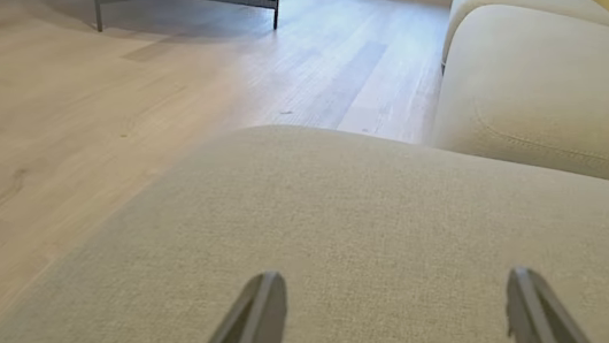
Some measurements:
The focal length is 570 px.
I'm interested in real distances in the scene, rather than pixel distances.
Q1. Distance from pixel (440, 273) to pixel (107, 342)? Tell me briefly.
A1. approx 0.181 meters

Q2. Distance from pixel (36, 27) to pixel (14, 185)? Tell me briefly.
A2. approx 1.075 meters

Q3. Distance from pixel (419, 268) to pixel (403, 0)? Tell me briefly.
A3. approx 3.311 meters

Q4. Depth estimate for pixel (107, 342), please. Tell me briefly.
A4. 0.285 meters or so.

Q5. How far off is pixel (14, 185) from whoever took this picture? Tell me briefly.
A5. Maybe 1.148 meters.

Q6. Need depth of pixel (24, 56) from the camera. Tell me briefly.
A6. Somewhere near 1.761 meters.

